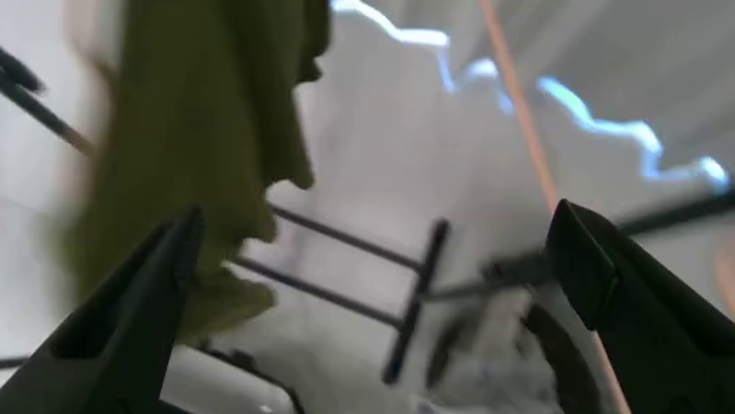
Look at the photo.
Distance of the surface at (x=281, y=316) from the lens? 103.9cm
Compute the depth difference, the surface at (x=186, y=373) minus the surface at (x=483, y=407). 23.4cm
depth from camera for the surface at (x=434, y=199) 113.9cm
Give an estimate of the distance between the surface at (x=314, y=279) and the surface at (x=483, y=407). 58.7cm
I need the actual distance from the surface at (x=186, y=373) to the surface at (x=360, y=327), not the on-screen one. 40.9cm
